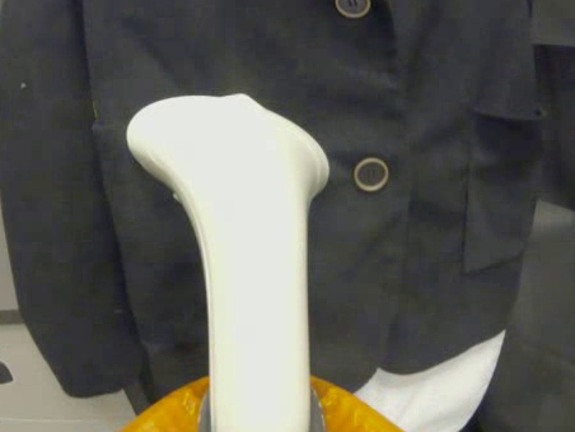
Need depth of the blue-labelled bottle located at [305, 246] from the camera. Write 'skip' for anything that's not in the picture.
skip
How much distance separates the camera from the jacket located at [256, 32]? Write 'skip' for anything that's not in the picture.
214 mm.
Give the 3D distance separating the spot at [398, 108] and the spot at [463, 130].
67 mm.
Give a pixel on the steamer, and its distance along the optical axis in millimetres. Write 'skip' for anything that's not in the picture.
[256, 289], 122 mm
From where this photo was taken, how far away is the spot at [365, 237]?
260 mm.
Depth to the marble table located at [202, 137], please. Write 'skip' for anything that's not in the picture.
skip
